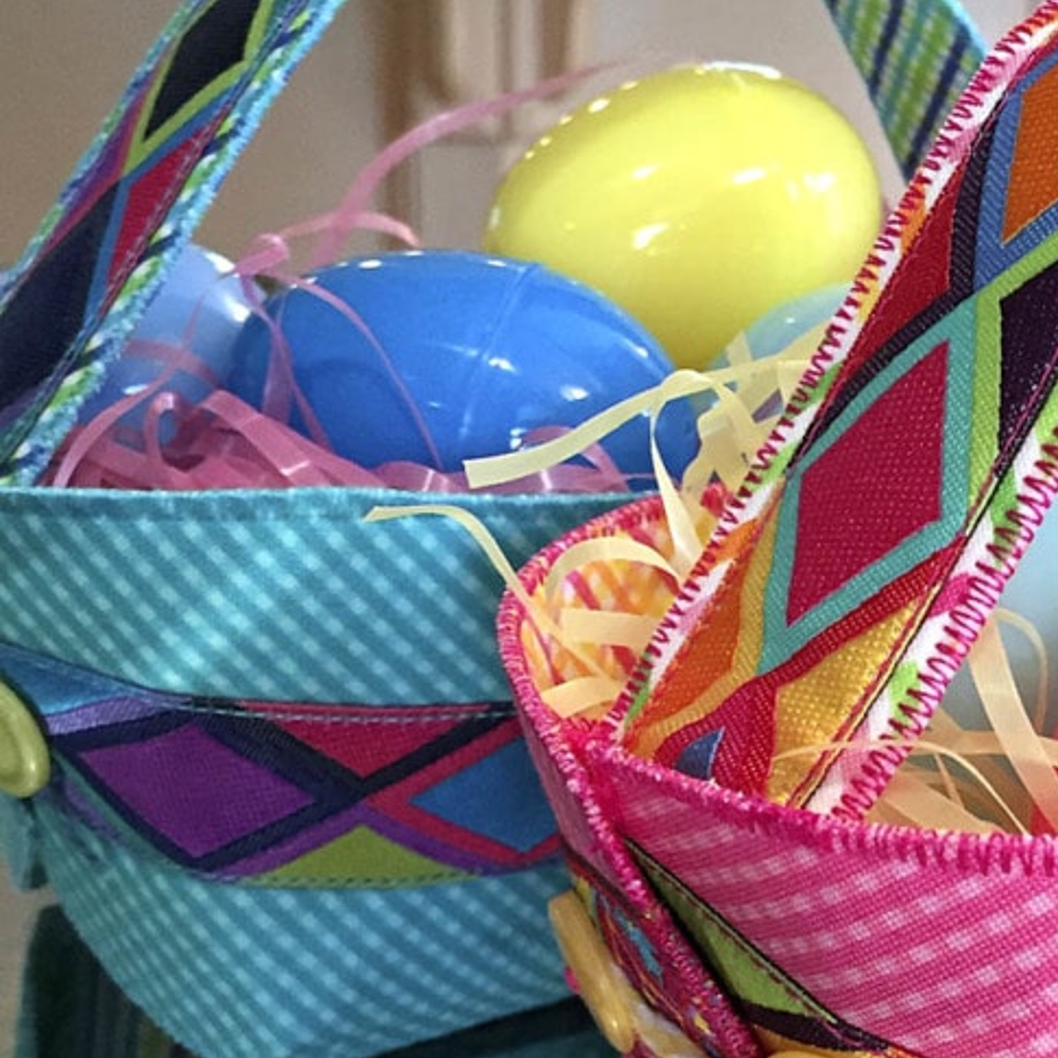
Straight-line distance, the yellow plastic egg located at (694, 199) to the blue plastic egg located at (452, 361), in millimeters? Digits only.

70

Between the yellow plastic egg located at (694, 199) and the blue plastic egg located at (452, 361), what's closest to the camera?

blue plastic egg

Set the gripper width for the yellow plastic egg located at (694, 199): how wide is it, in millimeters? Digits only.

44

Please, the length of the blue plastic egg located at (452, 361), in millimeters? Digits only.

54

